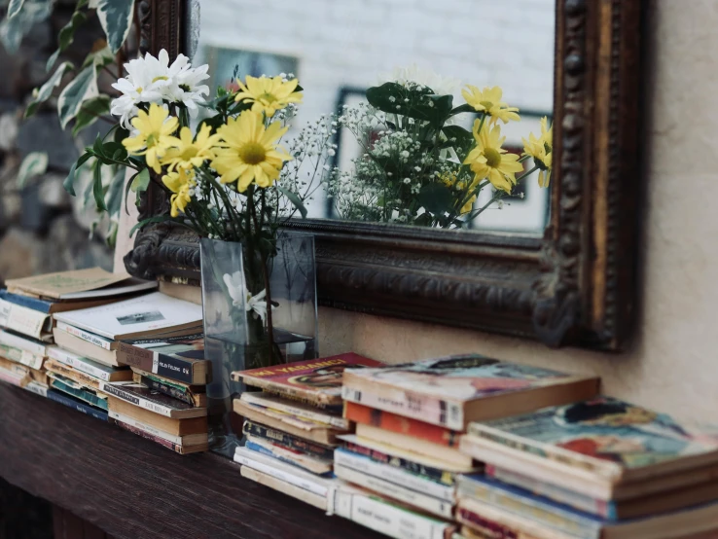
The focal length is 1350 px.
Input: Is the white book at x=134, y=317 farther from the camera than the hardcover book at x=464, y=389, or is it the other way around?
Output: The white book
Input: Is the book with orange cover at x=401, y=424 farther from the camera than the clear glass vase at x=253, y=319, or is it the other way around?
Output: The clear glass vase
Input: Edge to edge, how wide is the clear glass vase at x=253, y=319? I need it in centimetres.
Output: ~11.5 centimetres
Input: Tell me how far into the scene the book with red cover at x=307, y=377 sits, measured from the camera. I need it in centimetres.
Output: ~119.2 centimetres
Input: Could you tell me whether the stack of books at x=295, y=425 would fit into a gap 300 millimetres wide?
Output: Yes
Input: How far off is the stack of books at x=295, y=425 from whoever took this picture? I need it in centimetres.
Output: ~116.1 centimetres
